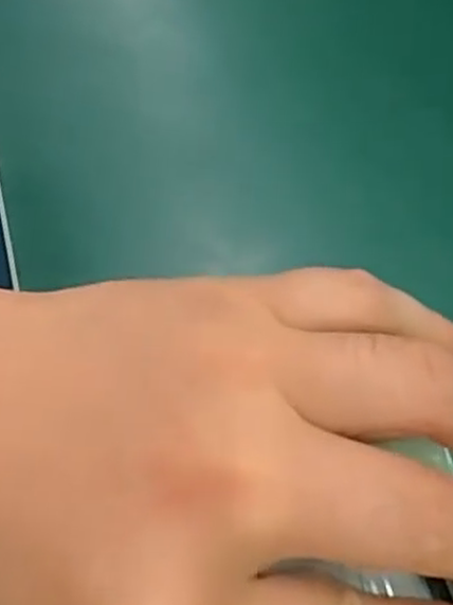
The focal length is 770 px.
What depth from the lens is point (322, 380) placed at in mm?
159

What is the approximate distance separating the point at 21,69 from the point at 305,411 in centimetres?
79.2

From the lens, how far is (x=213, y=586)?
14.0 cm

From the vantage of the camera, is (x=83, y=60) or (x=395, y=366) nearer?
(x=395, y=366)

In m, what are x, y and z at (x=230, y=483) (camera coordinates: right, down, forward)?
(0.001, 0.031, 0.142)

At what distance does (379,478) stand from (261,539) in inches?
0.99

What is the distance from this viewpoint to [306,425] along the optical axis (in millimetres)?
156

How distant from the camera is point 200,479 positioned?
140 mm

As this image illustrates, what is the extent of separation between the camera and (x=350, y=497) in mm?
150

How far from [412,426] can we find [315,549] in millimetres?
30

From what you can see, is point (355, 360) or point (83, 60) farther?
point (83, 60)

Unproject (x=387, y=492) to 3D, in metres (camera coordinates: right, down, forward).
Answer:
(0.032, 0.036, 0.152)

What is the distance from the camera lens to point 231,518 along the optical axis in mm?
142

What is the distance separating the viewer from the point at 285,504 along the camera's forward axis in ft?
0.481

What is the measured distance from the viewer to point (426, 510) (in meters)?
0.151

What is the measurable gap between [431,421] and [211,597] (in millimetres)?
55

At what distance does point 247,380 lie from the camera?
15.5cm

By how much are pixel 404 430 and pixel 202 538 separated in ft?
0.158

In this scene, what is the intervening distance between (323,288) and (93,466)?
0.062 m

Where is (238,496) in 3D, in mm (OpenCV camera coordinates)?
(3, 34, 143)
